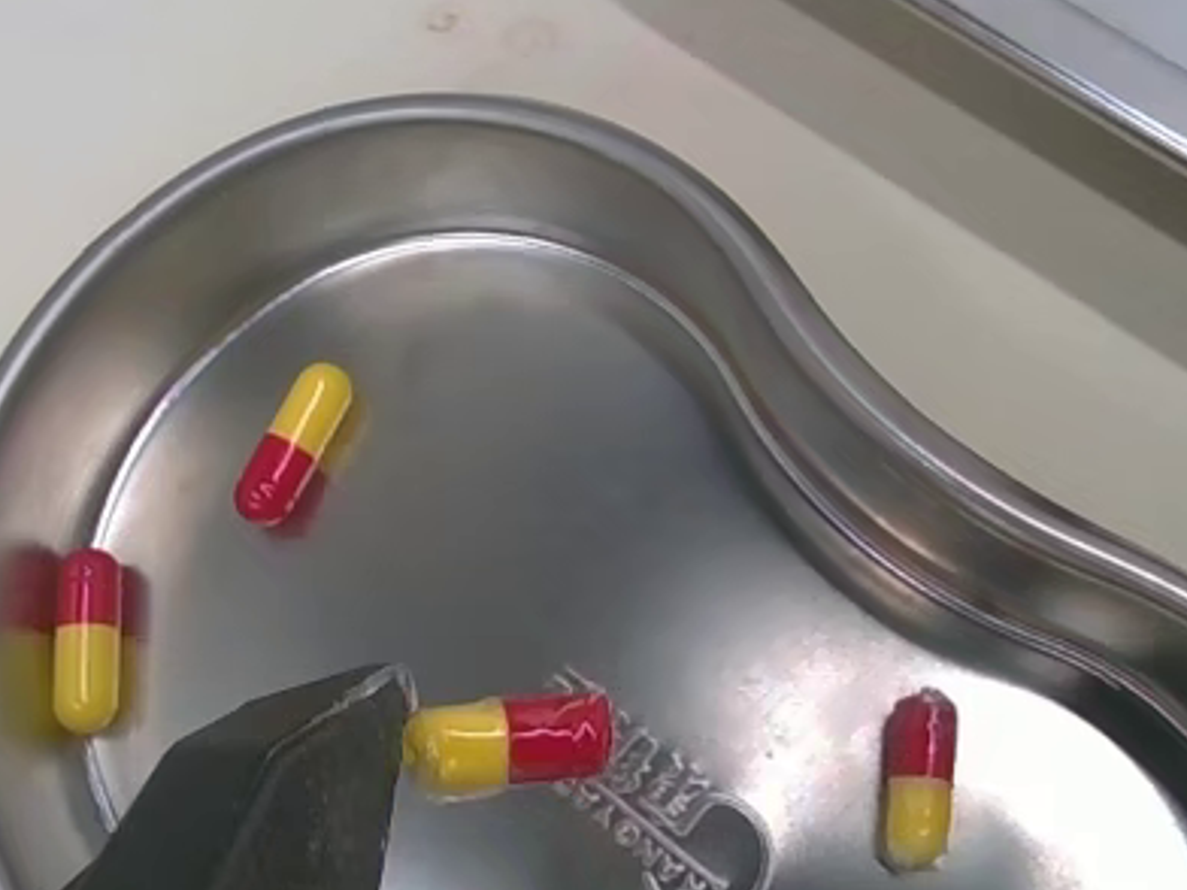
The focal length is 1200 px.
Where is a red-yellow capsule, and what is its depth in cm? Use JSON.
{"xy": [283, 467], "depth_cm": 14.7}
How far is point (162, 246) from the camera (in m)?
0.145
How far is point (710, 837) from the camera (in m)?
0.140
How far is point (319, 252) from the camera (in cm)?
15.2
